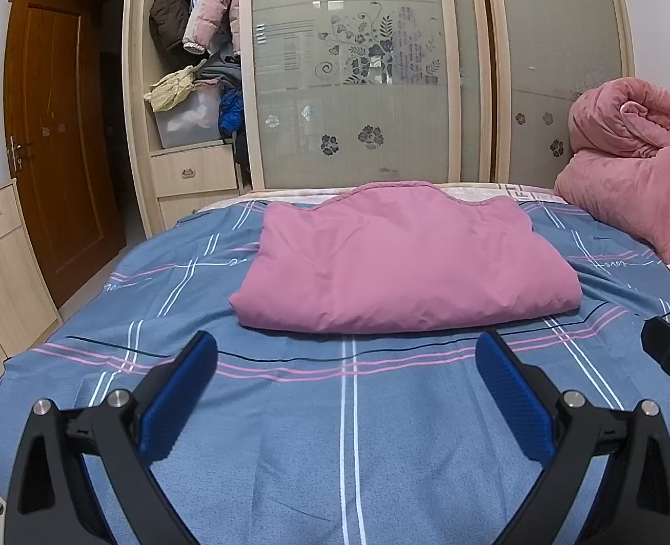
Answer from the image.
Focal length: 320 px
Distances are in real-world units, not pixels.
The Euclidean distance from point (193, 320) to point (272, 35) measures 105.1 cm.
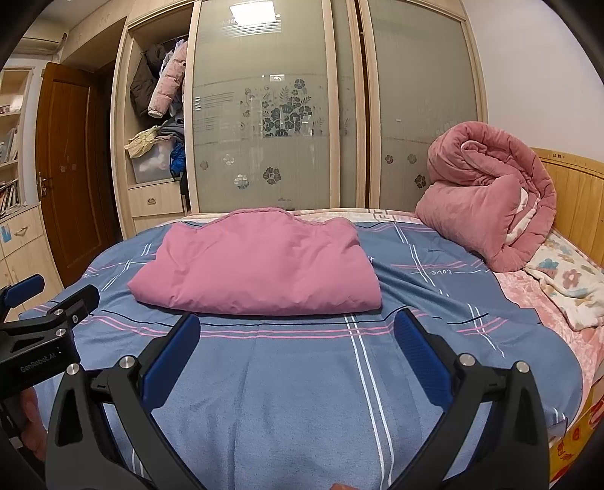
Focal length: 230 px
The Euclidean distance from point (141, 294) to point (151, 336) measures 11.4 cm.
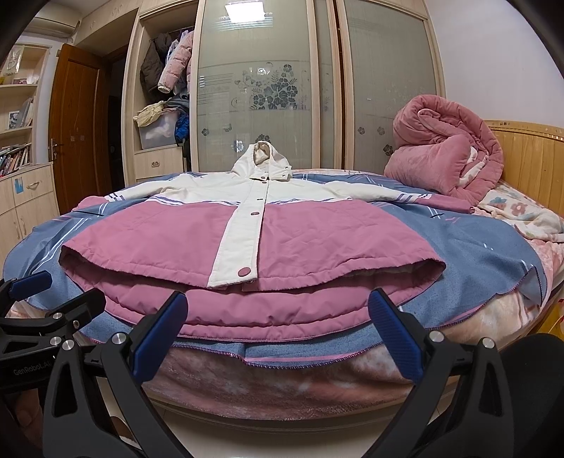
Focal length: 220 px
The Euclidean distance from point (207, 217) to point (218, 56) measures 131.9 cm.
